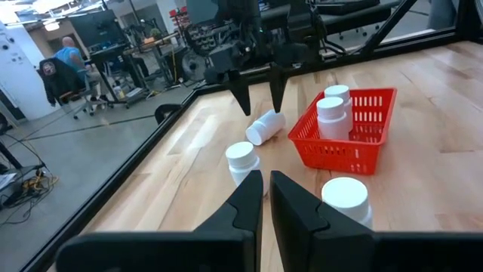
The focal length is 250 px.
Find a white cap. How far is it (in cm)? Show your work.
Position in the image: (330, 104)
Opposite edges: (317, 109), (344, 106)
Size in the image = sqrt((344 - 317)^2 + (109 - 106)^2) = 27 px
True size: about 3.5 cm
Distance from the camera = focal length * true size / size in the image = 250 * 3.5 / 27 = 32.4 cm
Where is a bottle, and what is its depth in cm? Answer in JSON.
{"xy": [344, 191], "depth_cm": 19.4}
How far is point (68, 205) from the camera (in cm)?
175.9
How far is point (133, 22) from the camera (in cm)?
349.1
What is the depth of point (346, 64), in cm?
66.2
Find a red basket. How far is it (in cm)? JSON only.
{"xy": [344, 156], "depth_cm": 30.2}
